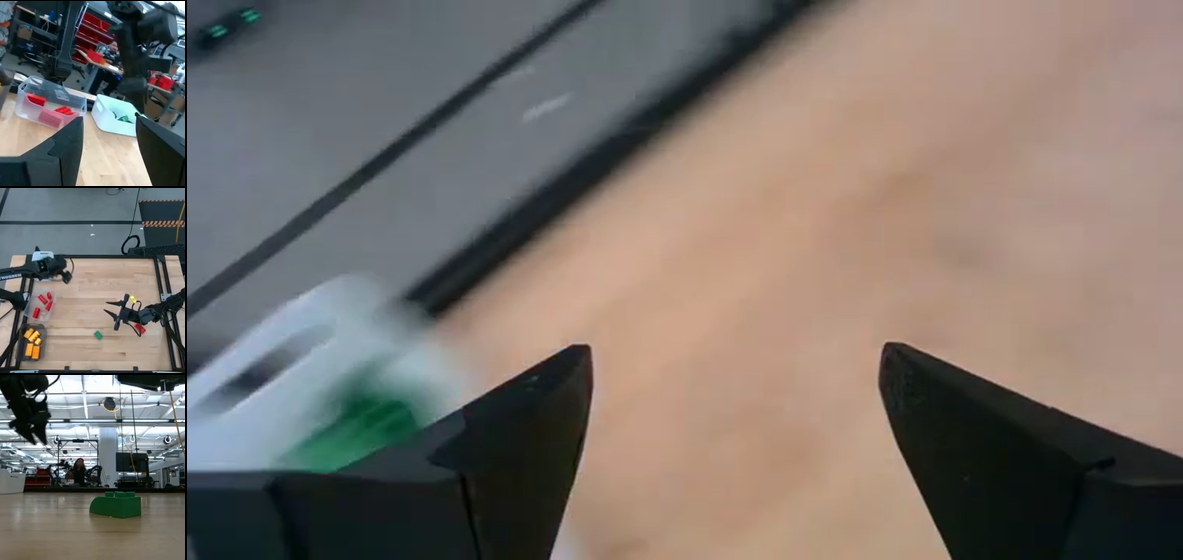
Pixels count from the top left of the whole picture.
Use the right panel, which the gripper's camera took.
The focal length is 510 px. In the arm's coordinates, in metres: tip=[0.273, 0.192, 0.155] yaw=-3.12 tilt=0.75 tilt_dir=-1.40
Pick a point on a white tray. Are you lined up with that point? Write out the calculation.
White tray: at (281, 350)
Going straight down, the gripper lands at: (756, 440)
Error right in the picture ≈ -0.244 m
Error up in the picture ≈ 0.043 m
Picture right, in the arm's axes = (cos(yaw), sin(yaw)) = (cos(-3.12), sin(-3.12)) = (-1.000, -0.022)
Picture up, in the arm's axes = (-sin(yaw), cos(yaw)) = (0.022, -1.000)
Move = error right × picture right + error up × picture up = -0.244 × (-1.000, -0.022) + 0.043 × (0.022, -1.000) = (0.245, -0.038) m
New position = tip + move = (0.273, 0.192) + (0.245, -0.038) = (0.518, 0.154) m
Distance to move = √(0.245² + (-0.038)²) = 0.248 m
Lined up (within 0.02 m)? 0.248 ≥ 0.02, so no
